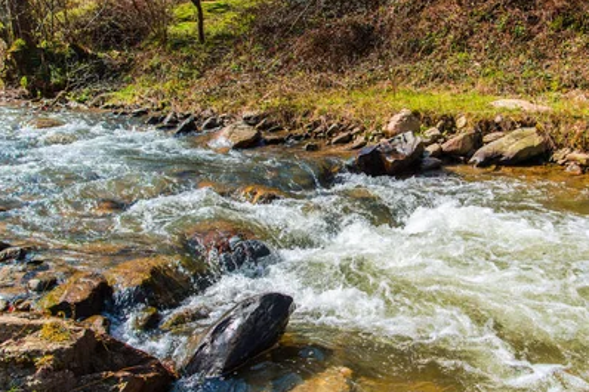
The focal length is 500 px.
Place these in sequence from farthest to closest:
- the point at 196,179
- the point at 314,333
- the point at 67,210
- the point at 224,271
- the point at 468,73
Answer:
the point at 468,73, the point at 196,179, the point at 67,210, the point at 224,271, the point at 314,333

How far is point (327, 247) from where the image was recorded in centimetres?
709

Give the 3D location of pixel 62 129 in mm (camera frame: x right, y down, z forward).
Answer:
(-5856, -1688, 13445)

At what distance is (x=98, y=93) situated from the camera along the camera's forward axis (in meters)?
17.9

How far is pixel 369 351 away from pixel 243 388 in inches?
48.0

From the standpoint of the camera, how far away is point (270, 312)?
15.7ft

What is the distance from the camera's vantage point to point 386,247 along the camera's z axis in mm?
6902

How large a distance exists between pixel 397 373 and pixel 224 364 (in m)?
1.52

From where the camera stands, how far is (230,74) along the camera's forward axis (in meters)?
16.8

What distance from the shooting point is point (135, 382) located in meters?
3.87

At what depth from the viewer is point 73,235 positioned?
7055mm

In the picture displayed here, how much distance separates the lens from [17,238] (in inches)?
270

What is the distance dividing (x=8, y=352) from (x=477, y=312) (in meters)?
4.15

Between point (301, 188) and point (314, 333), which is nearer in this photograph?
point (314, 333)

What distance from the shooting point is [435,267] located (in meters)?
6.20

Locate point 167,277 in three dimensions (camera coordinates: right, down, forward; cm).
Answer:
(-145, 95, 597)

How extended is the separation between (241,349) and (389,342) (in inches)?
55.9

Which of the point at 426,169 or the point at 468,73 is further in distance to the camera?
the point at 468,73

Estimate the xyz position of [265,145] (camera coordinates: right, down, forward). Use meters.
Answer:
(-0.65, -1.18, 11.94)

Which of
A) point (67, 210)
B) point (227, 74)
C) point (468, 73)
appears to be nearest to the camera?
point (67, 210)

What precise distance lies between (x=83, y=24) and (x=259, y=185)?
15961mm

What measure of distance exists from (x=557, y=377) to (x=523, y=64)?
449 inches

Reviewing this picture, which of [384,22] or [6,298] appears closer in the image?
[6,298]
